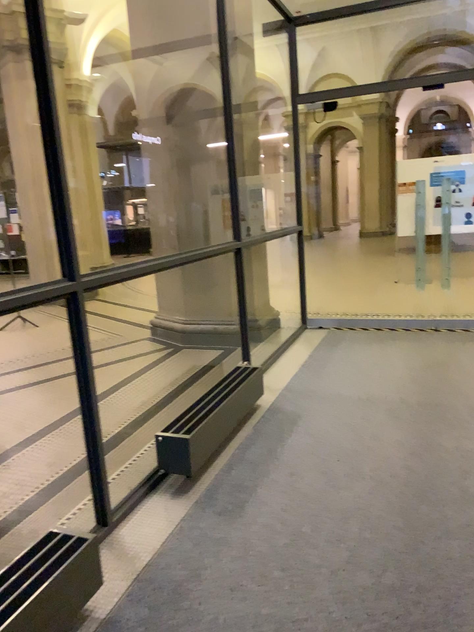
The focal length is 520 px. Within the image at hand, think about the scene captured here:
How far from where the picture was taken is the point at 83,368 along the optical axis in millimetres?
2199

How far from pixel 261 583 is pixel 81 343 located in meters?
1.17

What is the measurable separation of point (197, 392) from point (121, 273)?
1.04m

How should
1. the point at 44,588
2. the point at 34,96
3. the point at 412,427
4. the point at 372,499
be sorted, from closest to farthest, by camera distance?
the point at 44,588 < the point at 34,96 < the point at 372,499 < the point at 412,427

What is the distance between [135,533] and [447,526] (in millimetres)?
1334

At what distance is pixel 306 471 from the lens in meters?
2.75

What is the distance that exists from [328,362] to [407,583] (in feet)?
8.55

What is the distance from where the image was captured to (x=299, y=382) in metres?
4.05

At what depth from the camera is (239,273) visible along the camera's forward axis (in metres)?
4.00

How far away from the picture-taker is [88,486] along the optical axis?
2504mm

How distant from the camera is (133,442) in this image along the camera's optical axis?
10.8ft

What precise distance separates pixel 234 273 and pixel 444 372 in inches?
70.6

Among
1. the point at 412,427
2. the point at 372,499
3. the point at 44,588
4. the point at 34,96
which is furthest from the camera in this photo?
the point at 412,427

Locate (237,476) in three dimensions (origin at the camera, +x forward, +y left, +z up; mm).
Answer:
(2741, -1, -837)

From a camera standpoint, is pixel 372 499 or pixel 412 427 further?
pixel 412 427

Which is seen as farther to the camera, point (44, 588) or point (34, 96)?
point (34, 96)

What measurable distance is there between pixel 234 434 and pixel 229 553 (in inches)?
44.2

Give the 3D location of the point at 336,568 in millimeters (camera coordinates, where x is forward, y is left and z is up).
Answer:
(2020, -379, -965)

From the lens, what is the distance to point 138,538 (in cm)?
229

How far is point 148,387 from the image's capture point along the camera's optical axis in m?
4.23

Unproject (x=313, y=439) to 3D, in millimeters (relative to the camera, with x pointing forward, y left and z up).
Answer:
(3105, -453, -729)

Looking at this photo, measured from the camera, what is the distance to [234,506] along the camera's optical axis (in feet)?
8.11
